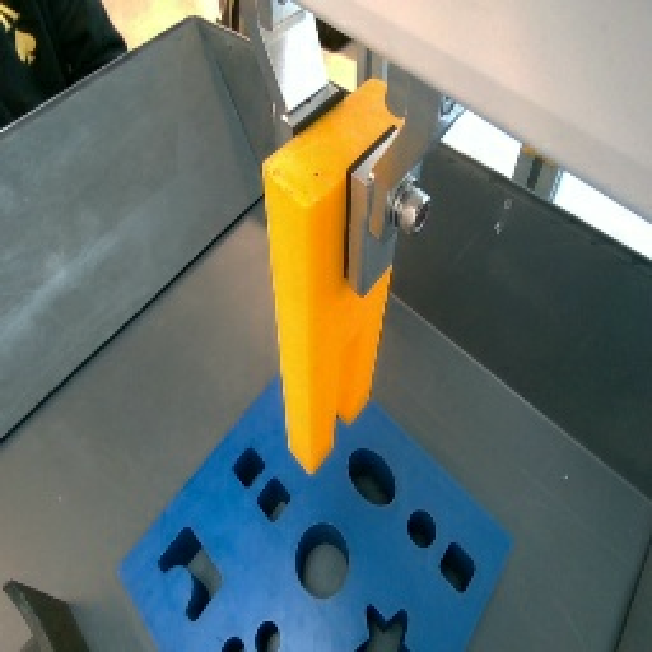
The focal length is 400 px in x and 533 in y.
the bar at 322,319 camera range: 15.2 centimeters
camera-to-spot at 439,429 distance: 41.2 centimeters
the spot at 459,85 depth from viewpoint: 7.1 centimeters
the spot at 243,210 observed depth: 57.5 centimeters
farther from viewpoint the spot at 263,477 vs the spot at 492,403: the spot at 492,403
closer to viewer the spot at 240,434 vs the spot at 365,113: the spot at 365,113
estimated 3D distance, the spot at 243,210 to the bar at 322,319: 45.5 centimeters
